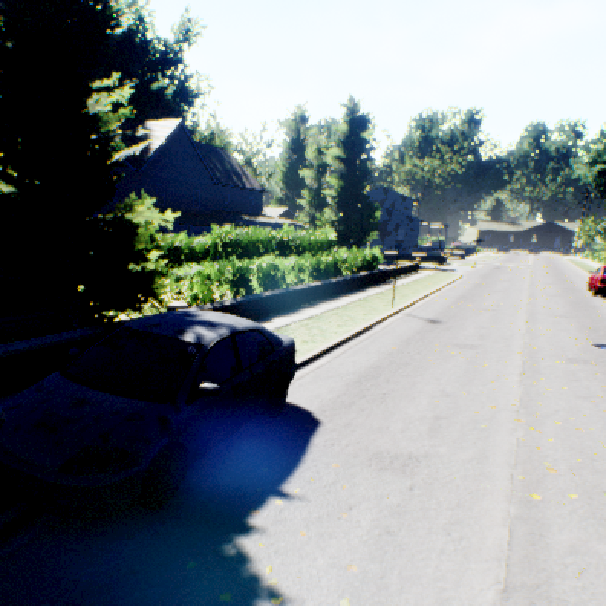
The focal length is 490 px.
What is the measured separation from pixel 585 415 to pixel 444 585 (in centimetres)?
584

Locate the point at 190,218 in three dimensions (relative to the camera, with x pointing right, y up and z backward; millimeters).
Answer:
(-9354, 6751, -40956)

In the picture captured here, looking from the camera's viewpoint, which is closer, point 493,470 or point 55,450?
point 55,450

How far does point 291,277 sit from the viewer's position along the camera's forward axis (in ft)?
71.1

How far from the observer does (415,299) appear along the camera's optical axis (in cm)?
2255

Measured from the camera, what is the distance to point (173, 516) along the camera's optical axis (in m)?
4.79

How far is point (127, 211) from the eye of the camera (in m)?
11.2

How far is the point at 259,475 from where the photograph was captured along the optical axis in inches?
228

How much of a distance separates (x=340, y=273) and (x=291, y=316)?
29.8 feet

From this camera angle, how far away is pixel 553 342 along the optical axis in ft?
48.8

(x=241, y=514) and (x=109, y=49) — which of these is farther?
(x=109, y=49)

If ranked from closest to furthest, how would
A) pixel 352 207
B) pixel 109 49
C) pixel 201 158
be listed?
pixel 109 49, pixel 201 158, pixel 352 207

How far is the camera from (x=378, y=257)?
3038 cm

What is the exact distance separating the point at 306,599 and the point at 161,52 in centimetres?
6346

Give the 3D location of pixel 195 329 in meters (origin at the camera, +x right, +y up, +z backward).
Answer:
(-1.42, -0.37, -6.32)

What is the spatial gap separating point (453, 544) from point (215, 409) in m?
2.98

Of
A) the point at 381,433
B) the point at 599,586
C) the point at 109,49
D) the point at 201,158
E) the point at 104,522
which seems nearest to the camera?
the point at 599,586

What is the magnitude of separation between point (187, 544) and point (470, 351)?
34.1 feet

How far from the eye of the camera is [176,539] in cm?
442

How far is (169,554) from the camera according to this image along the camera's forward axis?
4.18 m

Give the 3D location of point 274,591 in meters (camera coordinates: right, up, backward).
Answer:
(-0.24, -2.41, -3.81)

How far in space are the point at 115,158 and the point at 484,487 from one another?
9941 millimetres

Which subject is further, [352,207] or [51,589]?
[352,207]
